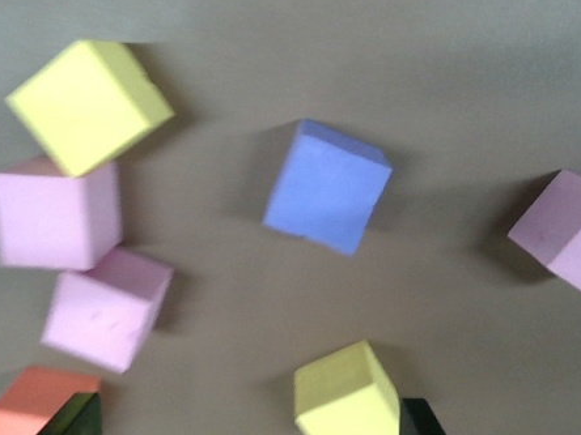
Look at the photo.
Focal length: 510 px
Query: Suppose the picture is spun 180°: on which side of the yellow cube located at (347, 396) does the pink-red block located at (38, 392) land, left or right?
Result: right
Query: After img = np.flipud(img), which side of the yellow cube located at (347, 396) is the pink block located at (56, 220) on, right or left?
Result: left
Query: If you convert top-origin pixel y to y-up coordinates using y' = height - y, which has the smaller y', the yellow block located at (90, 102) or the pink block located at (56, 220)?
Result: the pink block
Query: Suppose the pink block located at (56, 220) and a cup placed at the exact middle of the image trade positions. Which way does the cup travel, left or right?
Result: left
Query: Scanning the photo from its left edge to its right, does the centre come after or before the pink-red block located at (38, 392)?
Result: after
